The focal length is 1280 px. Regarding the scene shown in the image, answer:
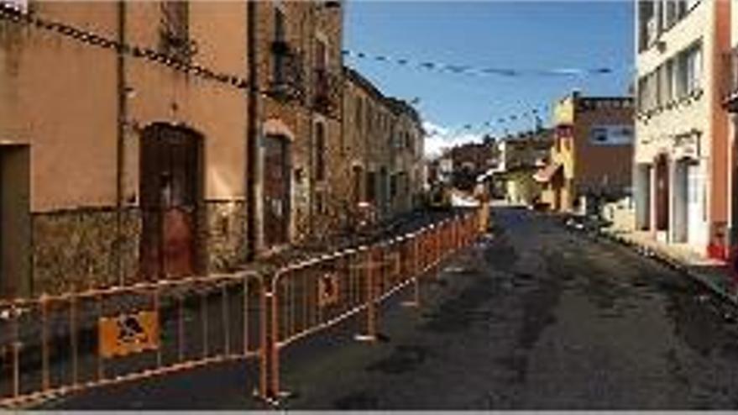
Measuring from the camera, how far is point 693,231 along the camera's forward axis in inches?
1354

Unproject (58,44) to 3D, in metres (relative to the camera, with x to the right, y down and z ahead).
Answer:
(-4.13, -2.16, 17.00)

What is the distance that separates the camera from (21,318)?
13.7 metres

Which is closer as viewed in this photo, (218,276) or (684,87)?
(218,276)

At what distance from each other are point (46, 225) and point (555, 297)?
323 inches

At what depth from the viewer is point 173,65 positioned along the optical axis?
21.8 metres

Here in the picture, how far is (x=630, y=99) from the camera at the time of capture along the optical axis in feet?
243

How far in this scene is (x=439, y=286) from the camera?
71.7ft

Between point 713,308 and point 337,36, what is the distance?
22.3 metres

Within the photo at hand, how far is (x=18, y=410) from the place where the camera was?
997cm

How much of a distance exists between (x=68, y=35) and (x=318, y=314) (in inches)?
209

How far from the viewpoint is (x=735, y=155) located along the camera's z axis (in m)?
28.1

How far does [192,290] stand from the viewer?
59.2 feet

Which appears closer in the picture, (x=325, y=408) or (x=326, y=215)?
(x=325, y=408)

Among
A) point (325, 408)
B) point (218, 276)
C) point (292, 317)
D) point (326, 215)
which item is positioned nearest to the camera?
point (325, 408)

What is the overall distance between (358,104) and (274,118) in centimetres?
1774

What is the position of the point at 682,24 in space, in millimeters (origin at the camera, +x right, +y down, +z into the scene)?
(8908, -5194, 36402)

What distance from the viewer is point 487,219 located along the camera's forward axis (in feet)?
158

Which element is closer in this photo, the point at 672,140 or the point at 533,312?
the point at 533,312

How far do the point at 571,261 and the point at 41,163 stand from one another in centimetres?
1628

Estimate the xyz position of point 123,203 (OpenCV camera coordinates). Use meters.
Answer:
(-3.73, -0.06, 19.39)

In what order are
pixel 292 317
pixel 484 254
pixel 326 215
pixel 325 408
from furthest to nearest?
pixel 326 215
pixel 484 254
pixel 292 317
pixel 325 408

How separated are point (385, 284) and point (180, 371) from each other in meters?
8.04
